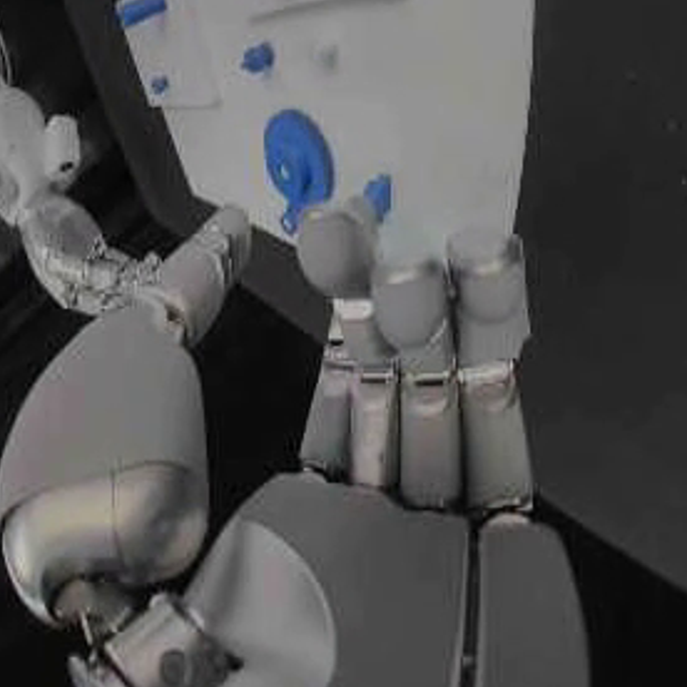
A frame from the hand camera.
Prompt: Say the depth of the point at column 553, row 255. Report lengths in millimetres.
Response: Relative to the camera, the point at column 553, row 255 sits at a depth of 154 millimetres.

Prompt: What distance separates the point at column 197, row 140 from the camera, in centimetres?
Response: The distance from the camera to the point at column 197, row 140 is 30 centimetres.

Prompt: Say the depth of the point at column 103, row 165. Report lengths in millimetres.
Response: From where the picture was taken, the point at column 103, row 165 is about 978 millimetres away.

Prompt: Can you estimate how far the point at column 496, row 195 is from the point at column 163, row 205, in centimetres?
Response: Measured in 3D, the distance from the point at column 163, row 205 to the point at column 496, row 195 is 57 centimetres.

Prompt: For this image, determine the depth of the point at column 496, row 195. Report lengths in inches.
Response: From the lens, the point at column 496, row 195 is about 6 inches away.

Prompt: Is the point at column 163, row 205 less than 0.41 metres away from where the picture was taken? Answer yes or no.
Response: no

